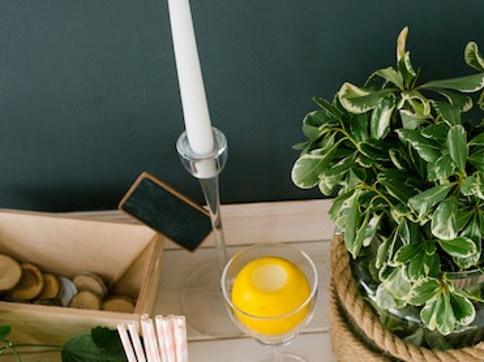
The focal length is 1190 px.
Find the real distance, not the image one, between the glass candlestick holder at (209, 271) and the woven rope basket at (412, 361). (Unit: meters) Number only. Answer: 0.31
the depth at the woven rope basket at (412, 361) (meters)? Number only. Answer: 1.14
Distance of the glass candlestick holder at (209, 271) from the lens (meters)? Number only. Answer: 1.34
